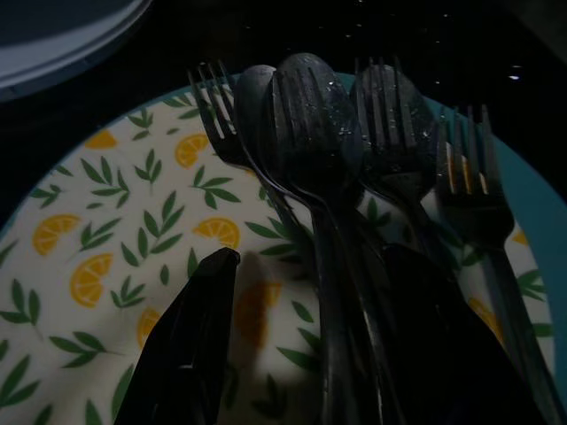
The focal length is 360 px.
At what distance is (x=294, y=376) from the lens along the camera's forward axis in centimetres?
10.7

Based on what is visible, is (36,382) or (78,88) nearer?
(36,382)

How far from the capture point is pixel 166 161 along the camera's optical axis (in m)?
0.157

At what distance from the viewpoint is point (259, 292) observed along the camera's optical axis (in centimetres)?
12.3

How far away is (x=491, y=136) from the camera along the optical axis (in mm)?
149

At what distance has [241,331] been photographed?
0.378 ft

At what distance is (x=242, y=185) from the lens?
0.491 ft

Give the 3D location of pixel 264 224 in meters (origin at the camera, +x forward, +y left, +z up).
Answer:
(0.140, 0.008, -0.007)

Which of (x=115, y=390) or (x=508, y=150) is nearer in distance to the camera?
(x=115, y=390)

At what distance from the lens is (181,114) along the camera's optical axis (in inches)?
6.77

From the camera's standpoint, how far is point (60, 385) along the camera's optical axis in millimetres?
107

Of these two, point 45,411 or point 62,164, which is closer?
point 45,411

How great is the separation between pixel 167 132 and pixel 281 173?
6.8 cm

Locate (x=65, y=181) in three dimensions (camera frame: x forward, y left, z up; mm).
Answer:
(151, 92, 11)

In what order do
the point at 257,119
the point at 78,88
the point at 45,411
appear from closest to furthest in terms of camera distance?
the point at 45,411
the point at 257,119
the point at 78,88

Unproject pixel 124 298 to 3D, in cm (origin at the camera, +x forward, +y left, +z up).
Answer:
(12.2, 5.5, -3.1)

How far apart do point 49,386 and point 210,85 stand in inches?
5.45

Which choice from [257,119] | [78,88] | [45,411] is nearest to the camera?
[45,411]

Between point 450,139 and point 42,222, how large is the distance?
0.167 metres

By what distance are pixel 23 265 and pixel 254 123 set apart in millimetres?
100

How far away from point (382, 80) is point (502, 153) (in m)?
0.061

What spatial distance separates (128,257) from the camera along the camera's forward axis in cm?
13.2

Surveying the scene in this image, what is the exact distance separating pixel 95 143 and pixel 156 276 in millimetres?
75
